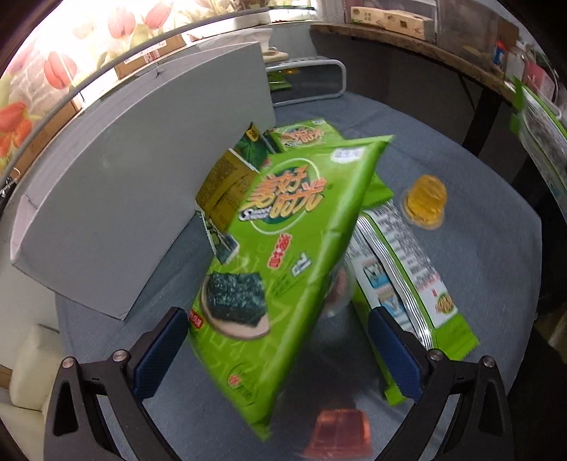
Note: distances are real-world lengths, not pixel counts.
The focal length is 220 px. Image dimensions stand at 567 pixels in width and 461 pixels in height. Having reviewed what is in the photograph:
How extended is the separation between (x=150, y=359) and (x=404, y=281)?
15.5cm

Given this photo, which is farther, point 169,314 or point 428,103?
point 428,103

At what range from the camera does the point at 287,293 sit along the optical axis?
90mm

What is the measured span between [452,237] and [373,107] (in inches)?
9.51

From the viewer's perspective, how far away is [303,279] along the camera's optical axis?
3.47 inches

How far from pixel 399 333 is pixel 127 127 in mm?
192

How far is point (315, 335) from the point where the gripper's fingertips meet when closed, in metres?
0.038

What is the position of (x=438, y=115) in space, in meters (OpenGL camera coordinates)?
(0.607, 0.500, -0.555)

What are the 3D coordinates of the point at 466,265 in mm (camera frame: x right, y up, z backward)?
(171, -18, -144)

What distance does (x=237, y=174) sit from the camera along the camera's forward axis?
0.584ft

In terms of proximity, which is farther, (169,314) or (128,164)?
(128,164)

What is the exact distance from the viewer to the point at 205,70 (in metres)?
0.127

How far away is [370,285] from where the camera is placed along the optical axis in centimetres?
13.6

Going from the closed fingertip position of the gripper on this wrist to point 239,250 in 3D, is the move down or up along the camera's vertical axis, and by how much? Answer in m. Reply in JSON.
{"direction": "up", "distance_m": 0.032}

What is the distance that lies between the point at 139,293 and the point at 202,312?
0.105 m

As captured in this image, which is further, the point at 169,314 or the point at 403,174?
the point at 403,174

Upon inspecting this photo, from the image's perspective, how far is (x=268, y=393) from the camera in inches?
2.97

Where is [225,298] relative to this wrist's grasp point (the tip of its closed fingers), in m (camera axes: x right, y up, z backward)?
(-0.027, 0.009, 0.027)

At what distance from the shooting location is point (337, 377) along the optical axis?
124 millimetres

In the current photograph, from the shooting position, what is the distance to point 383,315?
94mm

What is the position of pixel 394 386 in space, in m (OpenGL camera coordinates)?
(0.075, -0.092, -0.106)

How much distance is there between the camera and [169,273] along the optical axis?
6.95 inches

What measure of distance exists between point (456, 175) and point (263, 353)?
284mm

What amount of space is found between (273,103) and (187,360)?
0.340 m

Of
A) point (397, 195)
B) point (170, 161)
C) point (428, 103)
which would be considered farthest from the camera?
point (428, 103)

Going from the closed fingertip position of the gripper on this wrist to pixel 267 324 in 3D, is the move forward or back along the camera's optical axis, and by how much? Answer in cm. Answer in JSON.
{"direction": "back", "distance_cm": 4.2}

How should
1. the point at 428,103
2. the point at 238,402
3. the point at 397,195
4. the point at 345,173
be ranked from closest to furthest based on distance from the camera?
1. the point at 238,402
2. the point at 345,173
3. the point at 397,195
4. the point at 428,103
